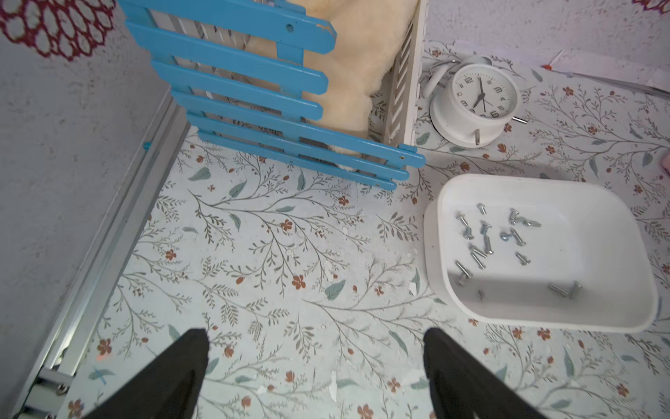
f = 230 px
**What would it take, sideways and vertically, for the arm to point at the round white clock in cm? Just the number. Count right and up as positive.**
23.1, 5.8

**Depth reading at the round white clock in cm? Just the number.**
34.8

